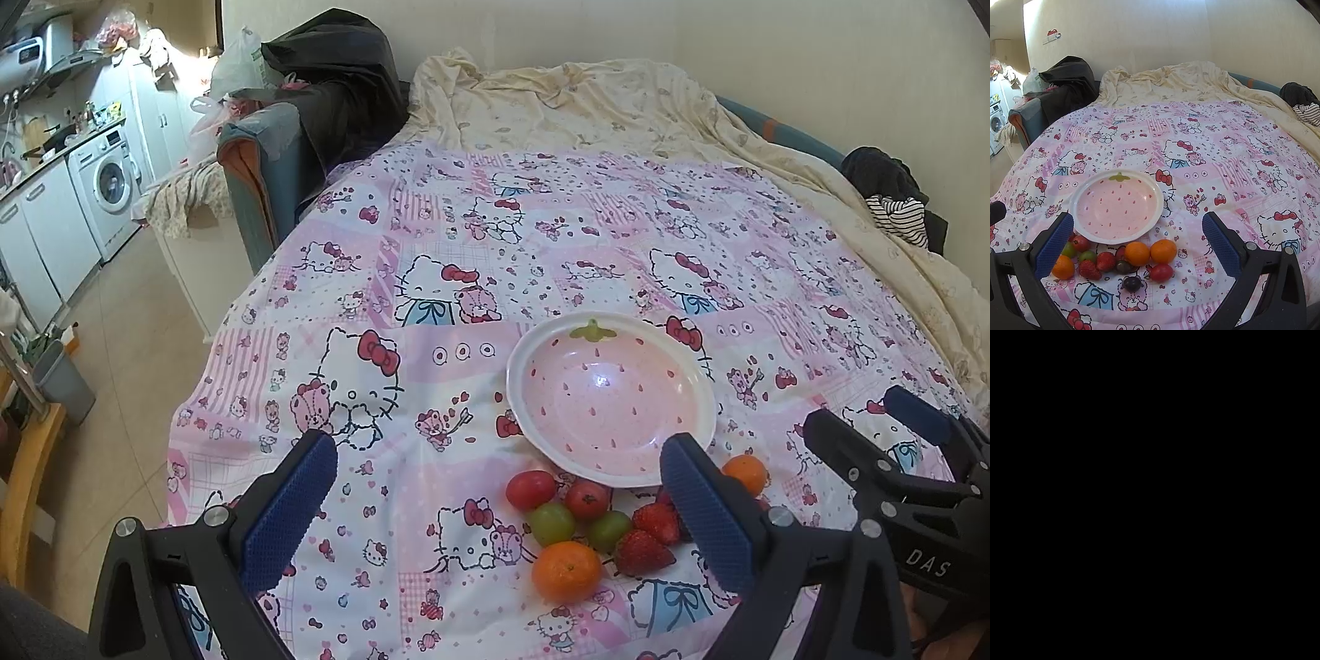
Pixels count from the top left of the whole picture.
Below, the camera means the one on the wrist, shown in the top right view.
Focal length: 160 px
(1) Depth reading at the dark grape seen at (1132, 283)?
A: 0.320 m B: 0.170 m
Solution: B: 0.170 m
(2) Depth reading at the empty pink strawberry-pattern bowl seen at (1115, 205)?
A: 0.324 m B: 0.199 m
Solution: A: 0.324 m
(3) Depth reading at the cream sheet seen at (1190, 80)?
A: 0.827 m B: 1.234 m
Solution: B: 1.234 m
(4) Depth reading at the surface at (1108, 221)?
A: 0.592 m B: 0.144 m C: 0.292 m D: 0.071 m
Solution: C: 0.292 m
